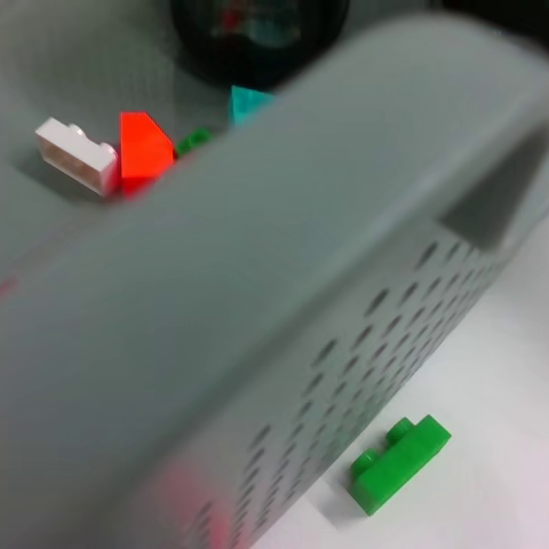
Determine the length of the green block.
1.4 in.
